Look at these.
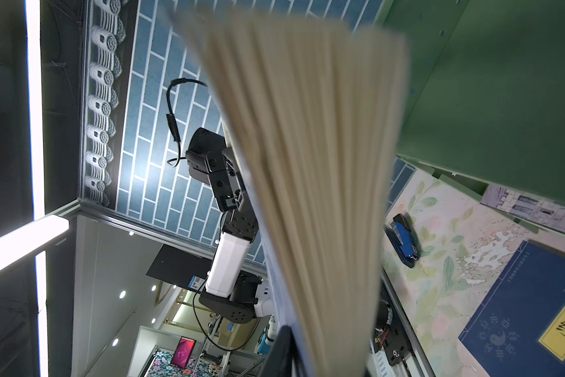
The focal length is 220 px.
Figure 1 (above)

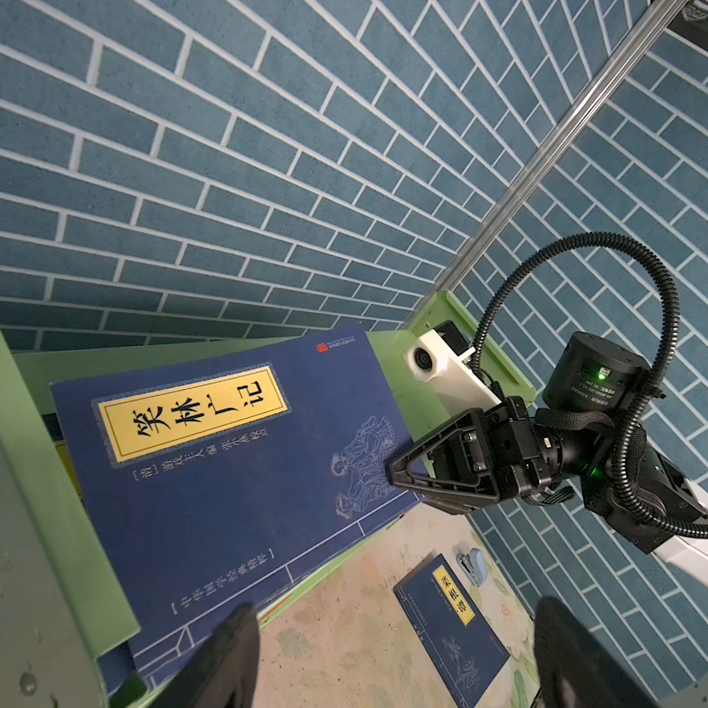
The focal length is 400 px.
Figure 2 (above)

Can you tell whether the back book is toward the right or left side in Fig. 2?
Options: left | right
left
